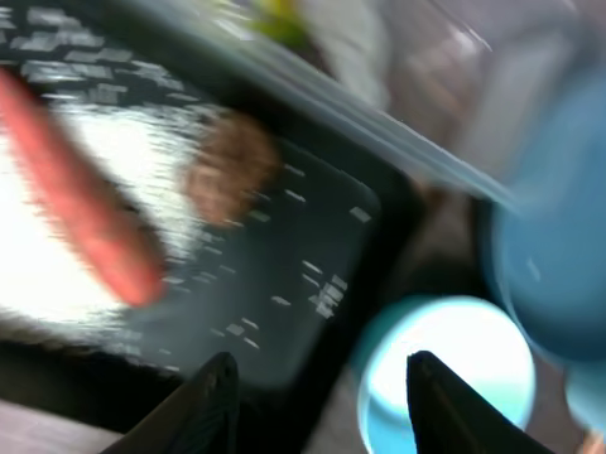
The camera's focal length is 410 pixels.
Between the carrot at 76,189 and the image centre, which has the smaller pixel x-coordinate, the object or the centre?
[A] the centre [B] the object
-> B
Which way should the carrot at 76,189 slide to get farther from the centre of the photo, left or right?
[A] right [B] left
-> B
